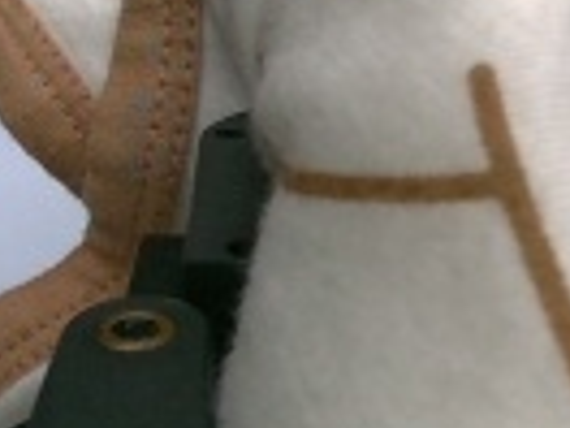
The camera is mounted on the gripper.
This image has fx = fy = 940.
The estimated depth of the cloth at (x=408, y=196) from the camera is 6.6 cm.
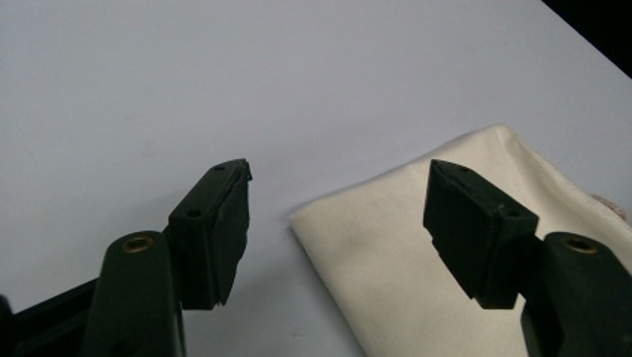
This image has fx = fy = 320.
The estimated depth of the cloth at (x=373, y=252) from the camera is 14.3 cm.
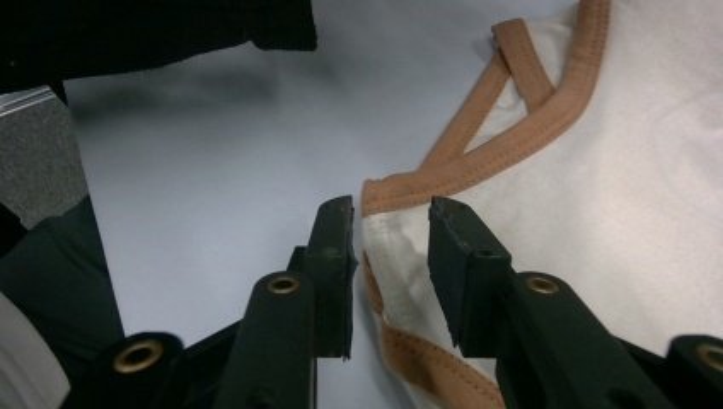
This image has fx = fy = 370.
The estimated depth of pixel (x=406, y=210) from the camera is 12.3 cm.
